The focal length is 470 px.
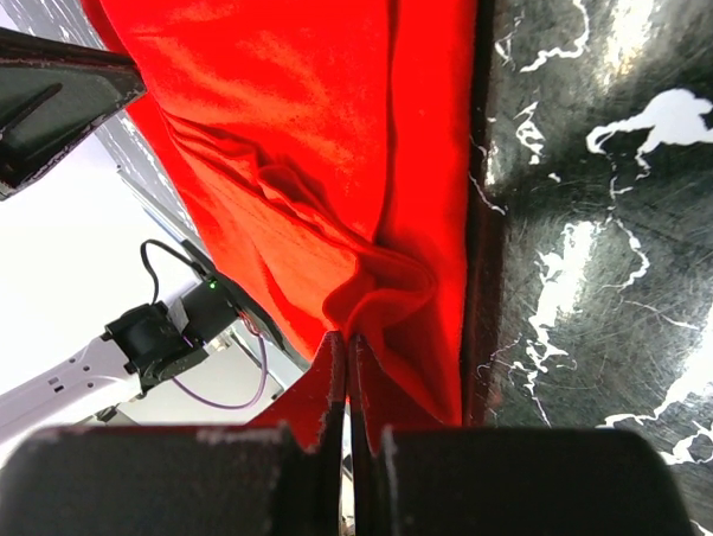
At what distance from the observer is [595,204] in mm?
93

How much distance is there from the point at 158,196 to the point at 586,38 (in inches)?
21.75

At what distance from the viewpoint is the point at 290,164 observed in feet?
0.535

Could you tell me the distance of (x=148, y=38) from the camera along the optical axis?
0.156 m

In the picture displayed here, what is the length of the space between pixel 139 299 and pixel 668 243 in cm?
90.5

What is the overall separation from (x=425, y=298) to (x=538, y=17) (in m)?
0.088

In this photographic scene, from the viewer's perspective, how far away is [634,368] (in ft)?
0.381

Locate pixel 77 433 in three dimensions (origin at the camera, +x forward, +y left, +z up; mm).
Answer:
(34, 21, -12)

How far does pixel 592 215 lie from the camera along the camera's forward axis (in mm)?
96

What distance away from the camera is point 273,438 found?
41 mm

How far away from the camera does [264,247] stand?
218 millimetres

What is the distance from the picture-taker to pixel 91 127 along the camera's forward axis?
0.719 ft

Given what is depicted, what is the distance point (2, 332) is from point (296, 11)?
2.696 ft

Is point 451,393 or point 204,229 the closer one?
point 451,393

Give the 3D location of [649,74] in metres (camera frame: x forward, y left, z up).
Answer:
(0.071, -0.044, 0.029)

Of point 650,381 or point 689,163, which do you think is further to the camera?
point 650,381

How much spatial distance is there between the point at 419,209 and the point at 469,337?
68 millimetres

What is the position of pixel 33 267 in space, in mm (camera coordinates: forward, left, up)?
(696, 492, 1)

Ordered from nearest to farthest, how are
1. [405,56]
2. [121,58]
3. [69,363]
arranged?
[405,56]
[121,58]
[69,363]

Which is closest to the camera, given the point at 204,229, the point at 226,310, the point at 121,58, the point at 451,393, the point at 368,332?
the point at 368,332

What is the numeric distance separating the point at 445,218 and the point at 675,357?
62 millimetres

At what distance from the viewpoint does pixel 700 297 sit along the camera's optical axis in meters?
0.089

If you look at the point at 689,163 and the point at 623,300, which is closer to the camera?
the point at 689,163
